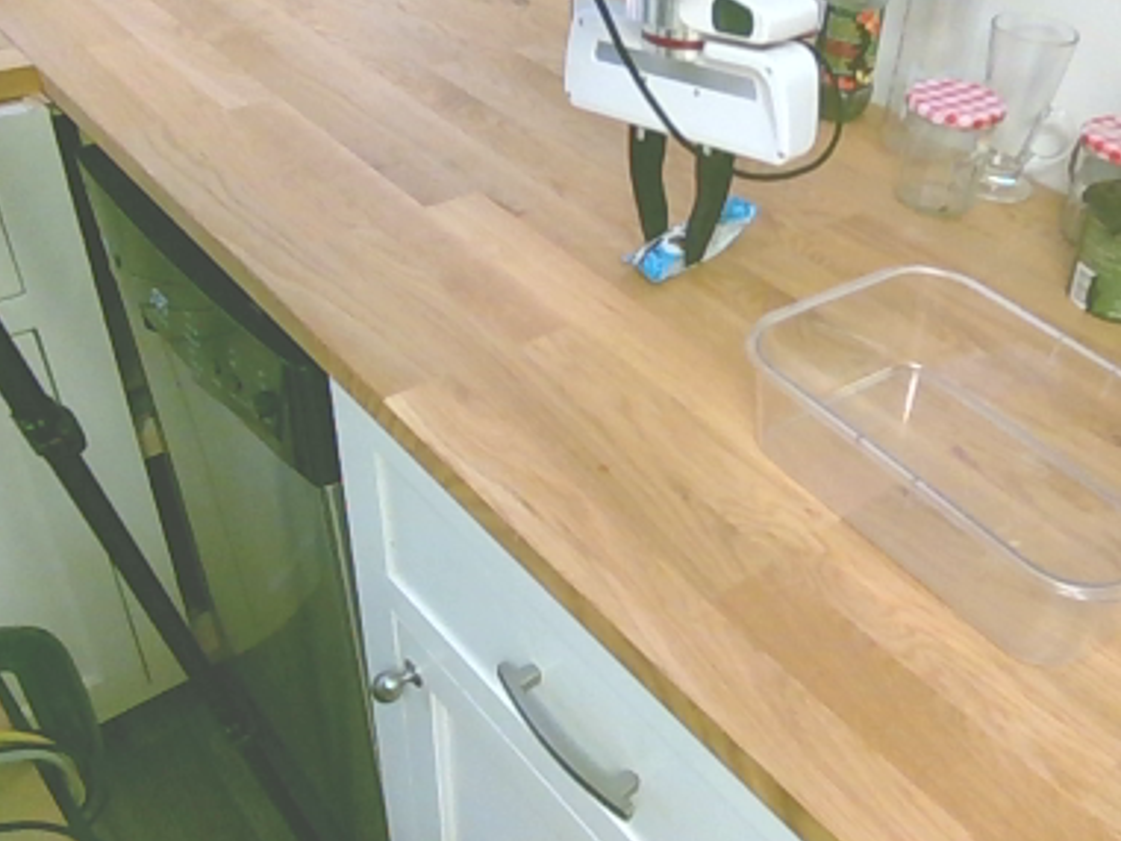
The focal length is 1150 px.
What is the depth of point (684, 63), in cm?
78.0
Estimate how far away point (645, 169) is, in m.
0.842
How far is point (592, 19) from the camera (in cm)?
81.0
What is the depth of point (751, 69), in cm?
74.4
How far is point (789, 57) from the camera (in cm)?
73.8
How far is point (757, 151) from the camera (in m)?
0.768
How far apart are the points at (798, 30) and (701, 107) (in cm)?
8.6
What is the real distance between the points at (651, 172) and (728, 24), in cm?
14.7
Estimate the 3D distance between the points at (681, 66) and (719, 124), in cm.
4.9
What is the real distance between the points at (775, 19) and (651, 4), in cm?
8.5
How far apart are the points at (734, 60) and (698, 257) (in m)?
0.154
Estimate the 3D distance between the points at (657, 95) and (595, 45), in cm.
6.4
